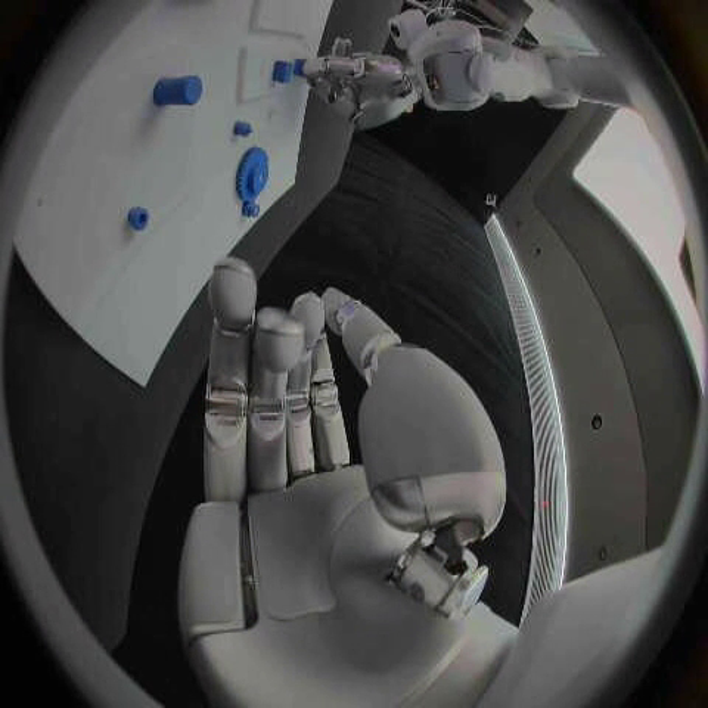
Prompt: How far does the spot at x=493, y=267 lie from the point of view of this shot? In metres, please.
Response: 1.965

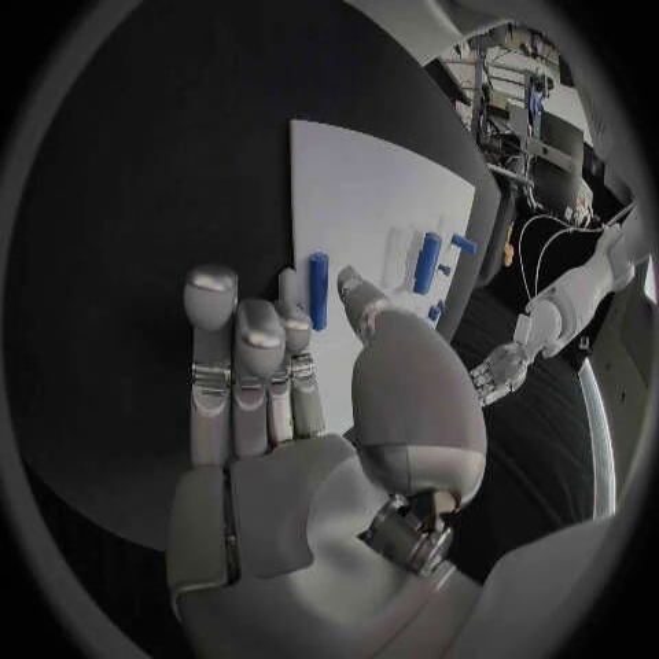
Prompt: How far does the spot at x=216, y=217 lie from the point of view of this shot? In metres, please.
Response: 0.091

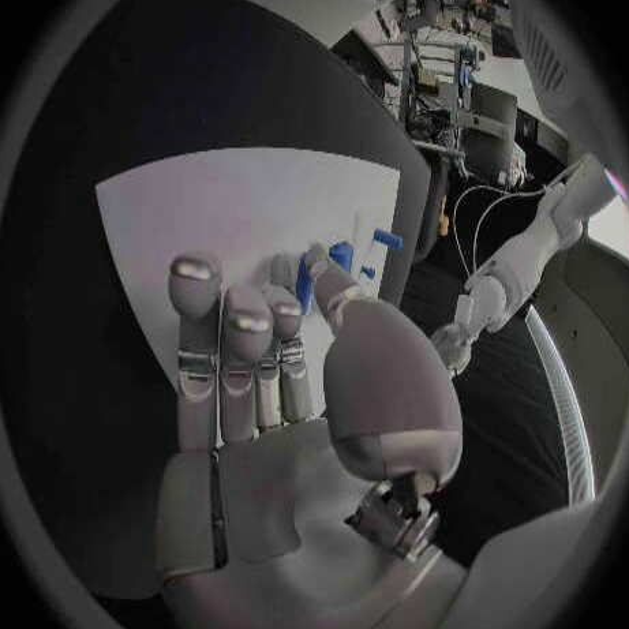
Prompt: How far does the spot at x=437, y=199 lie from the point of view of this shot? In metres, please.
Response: 1.118

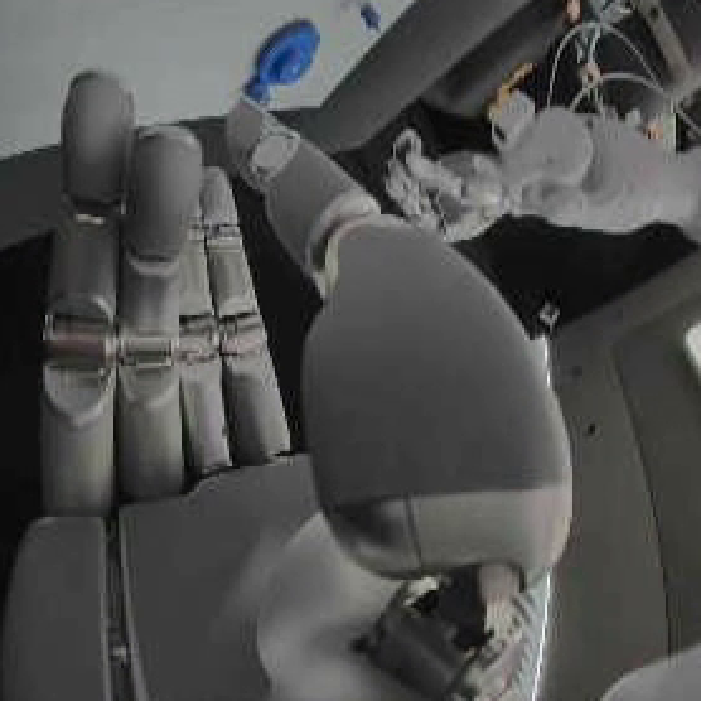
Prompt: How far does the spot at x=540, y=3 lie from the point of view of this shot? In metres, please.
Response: 0.936

